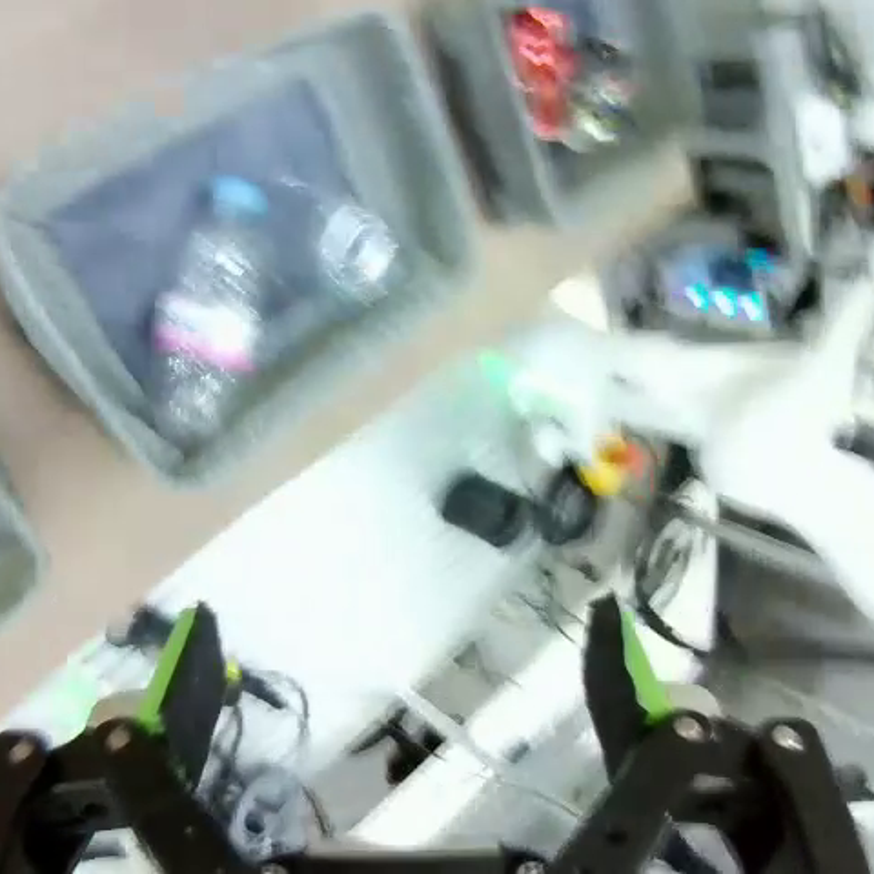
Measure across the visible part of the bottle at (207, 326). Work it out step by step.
True span: about 18.5 cm
Opposite edges: (192, 446), (226, 177)
Span in pixels = sqrt((226 - 192)^2 + (446 - 177)^2) = 271 px
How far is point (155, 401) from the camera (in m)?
0.436
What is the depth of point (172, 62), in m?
0.371
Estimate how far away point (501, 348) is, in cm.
82.4
